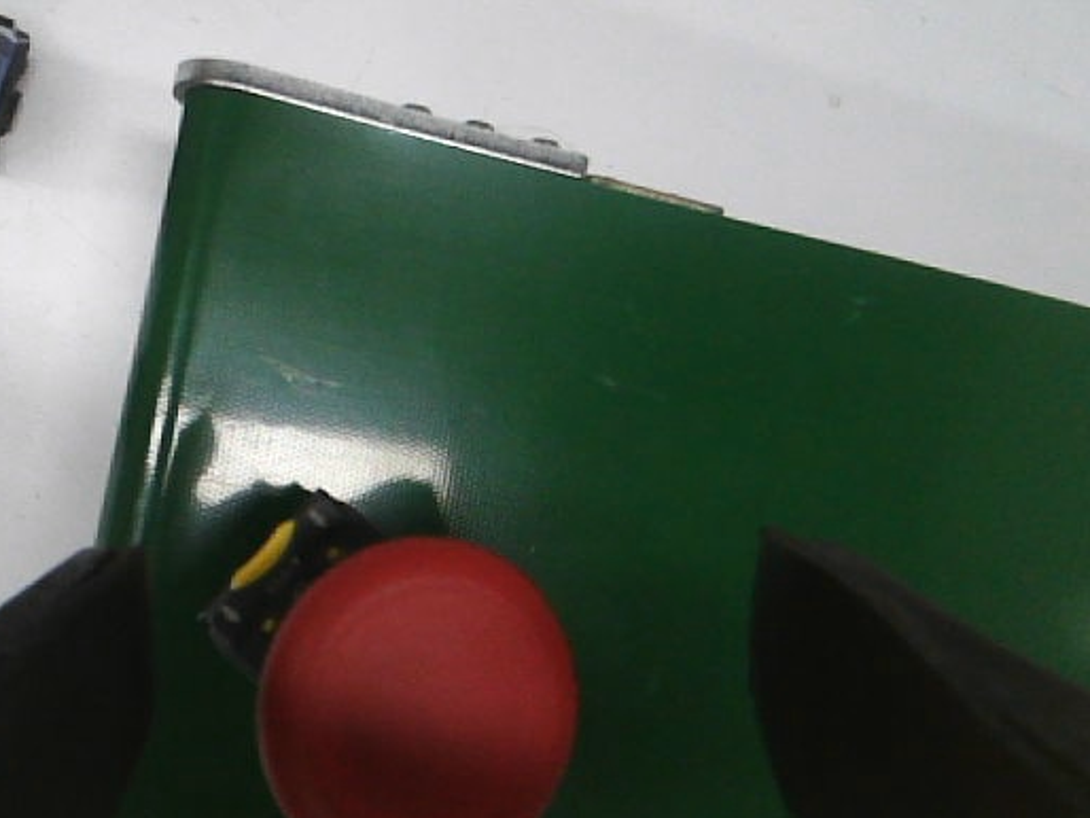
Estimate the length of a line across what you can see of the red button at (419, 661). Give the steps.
Physical size: about 4.0 cm
Edge pixels: (278, 803), (515, 566)
Size in pixels = sqrt((515 - 278)^2 + (803 - 566)^2) = 335 px
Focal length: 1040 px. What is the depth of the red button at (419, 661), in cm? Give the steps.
Depth = focal length * physical size / size in pixels = 1040 * 4.0 / 335 = 12.4 cm
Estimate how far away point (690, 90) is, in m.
0.295
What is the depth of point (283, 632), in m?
0.129
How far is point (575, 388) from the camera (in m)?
0.207
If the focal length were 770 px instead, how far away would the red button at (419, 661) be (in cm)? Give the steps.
Depth = focal length * physical size / size in pixels = 770 * 4.0 / 335 = 9.2 cm
